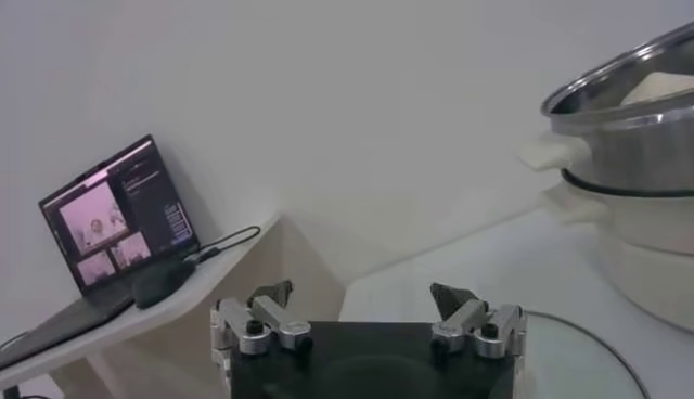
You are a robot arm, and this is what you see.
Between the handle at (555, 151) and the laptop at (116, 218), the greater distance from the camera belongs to the laptop.
